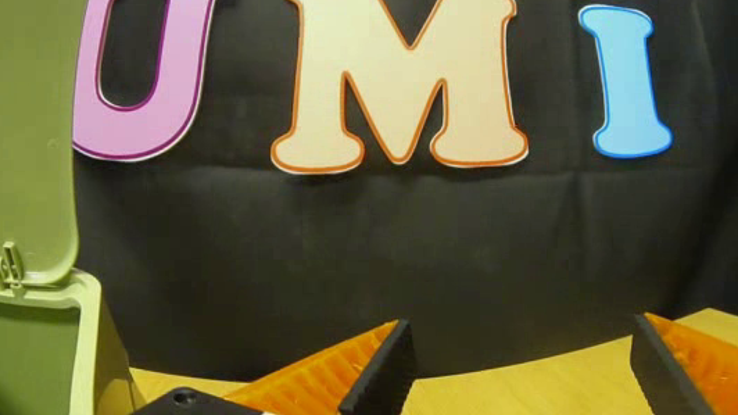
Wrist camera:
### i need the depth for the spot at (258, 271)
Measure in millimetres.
It's roughly 545 mm from the lens.

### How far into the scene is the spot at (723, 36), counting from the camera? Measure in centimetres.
The spot at (723, 36) sits about 60.5 cm away.

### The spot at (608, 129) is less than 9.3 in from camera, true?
no

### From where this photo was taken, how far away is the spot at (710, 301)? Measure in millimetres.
The camera is 643 mm from the spot at (710, 301).

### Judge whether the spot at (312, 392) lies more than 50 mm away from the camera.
yes

